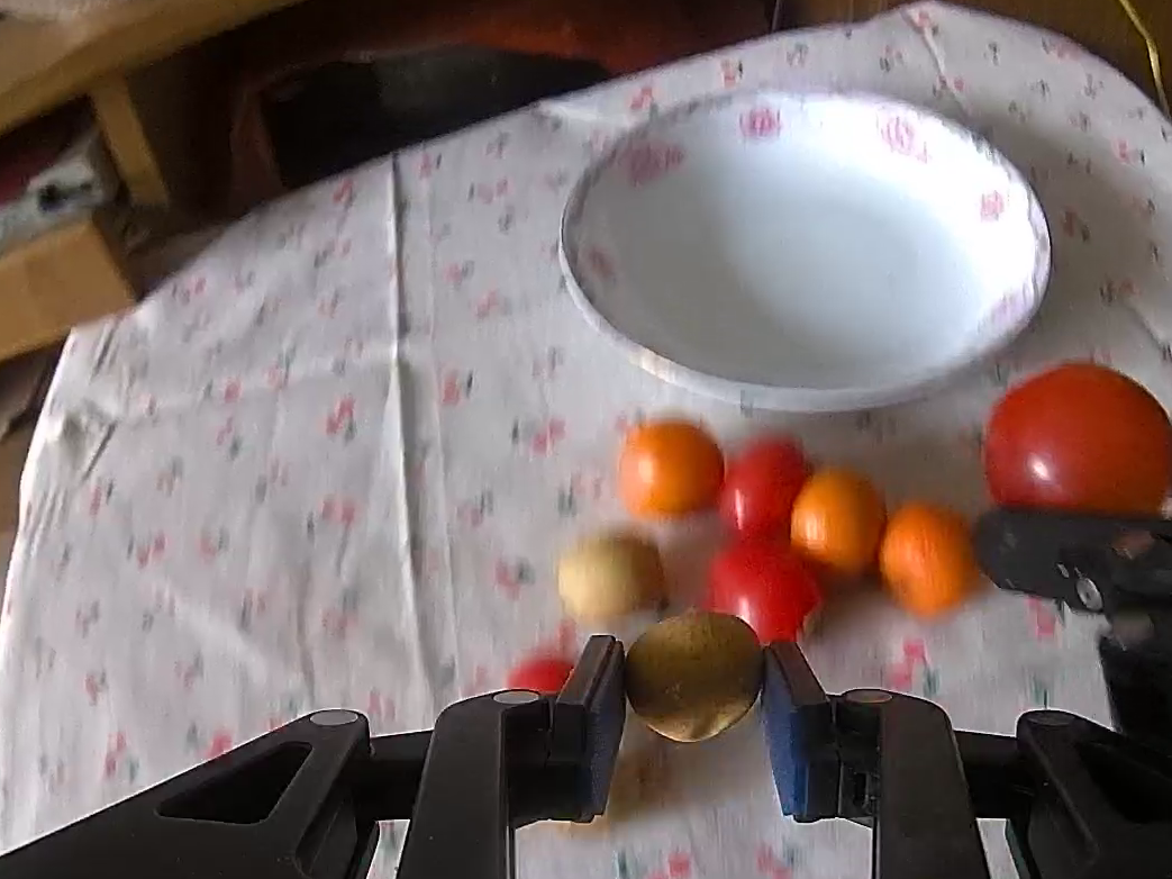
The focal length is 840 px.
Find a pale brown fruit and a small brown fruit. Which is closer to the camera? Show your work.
Pale brown fruit: pixel (608, 576), depth ≈ 23.2 cm
Small brown fruit: pixel (696, 677), depth ≈ 14.4 cm
Depths: 14.4 < 23.2
Closer to the camera: small brown fruit
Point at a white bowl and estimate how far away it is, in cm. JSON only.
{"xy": [993, 320], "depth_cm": 27.7}
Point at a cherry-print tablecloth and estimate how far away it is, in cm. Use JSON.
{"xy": [274, 427], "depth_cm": 29.5}
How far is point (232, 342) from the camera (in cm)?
32.6
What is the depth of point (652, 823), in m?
0.210
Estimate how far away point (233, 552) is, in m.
0.263
